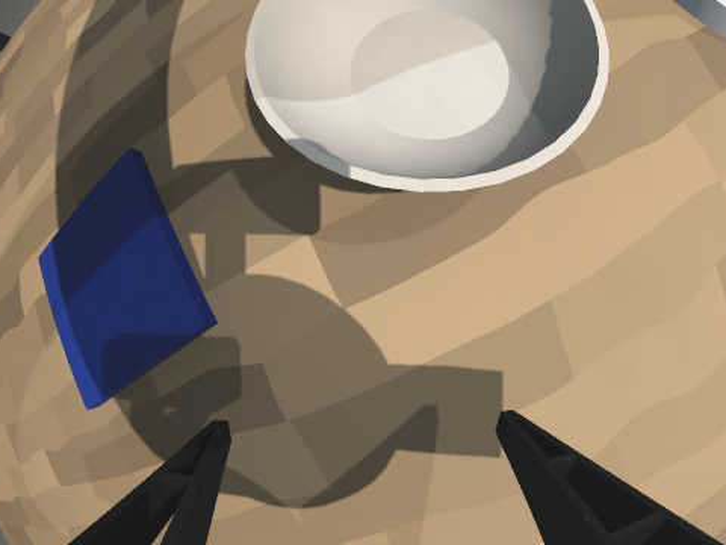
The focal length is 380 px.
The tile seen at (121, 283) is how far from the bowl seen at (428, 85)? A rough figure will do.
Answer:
14 centimeters
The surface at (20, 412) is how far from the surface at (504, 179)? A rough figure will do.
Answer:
29 centimeters
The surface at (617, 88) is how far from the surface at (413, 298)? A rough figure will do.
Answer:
11 centimeters
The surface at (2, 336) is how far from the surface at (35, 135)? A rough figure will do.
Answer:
14 centimeters
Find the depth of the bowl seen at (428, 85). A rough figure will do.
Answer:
11 centimeters
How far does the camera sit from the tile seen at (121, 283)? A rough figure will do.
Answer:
13 centimeters
